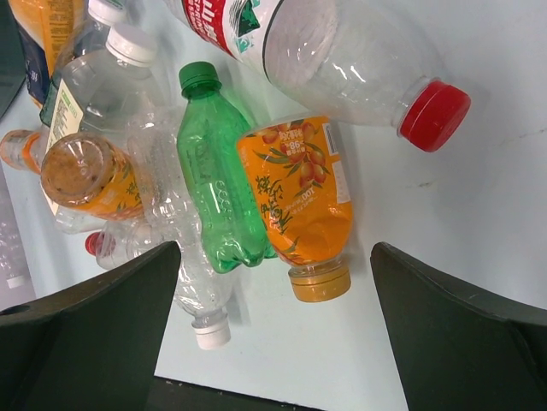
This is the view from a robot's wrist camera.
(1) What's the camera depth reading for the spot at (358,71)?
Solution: About 16.4 centimeters
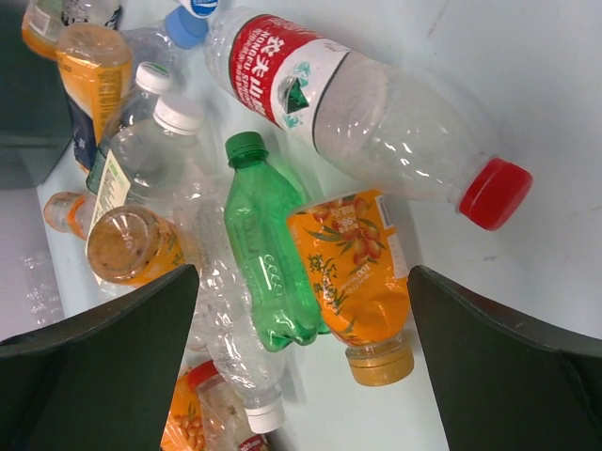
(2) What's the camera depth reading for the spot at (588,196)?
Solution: About 16.8 centimeters
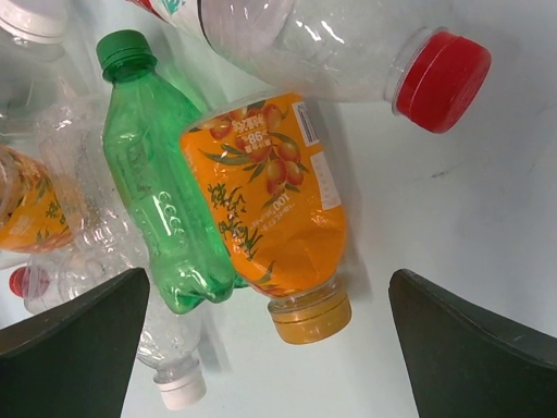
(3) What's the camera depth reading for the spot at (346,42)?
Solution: About 15.1 centimeters
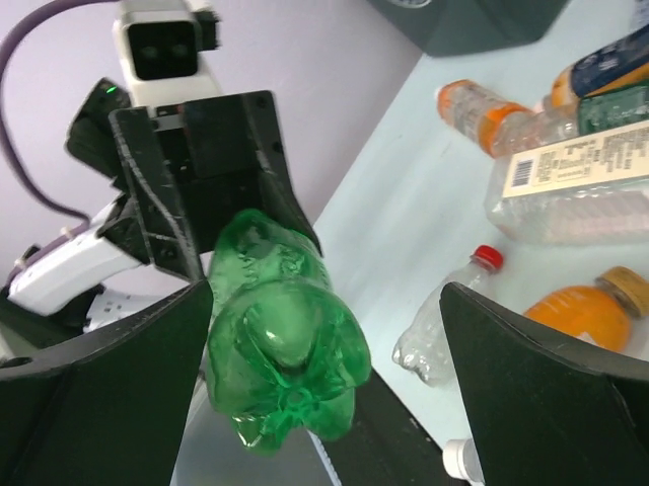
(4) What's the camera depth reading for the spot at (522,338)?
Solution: About 8.9 centimeters
